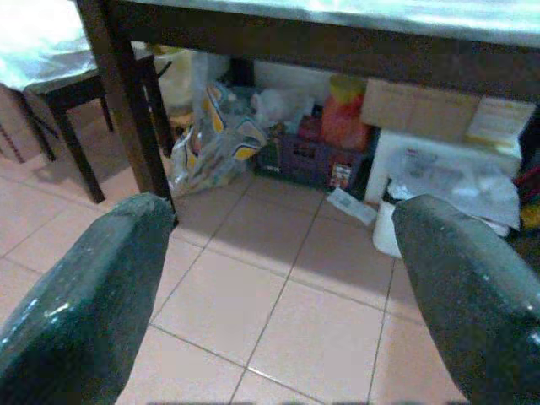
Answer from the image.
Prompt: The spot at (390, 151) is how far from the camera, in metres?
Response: The spot at (390, 151) sits about 1.042 metres away.

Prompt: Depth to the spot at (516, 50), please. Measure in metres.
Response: That's 0.430 metres.

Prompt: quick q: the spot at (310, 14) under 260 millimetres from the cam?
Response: no

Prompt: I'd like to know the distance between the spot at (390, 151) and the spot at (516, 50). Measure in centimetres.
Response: About 61.7 centimetres apart.

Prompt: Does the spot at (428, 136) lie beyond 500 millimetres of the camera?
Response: yes

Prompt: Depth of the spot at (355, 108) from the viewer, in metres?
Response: 1.077 metres or so.

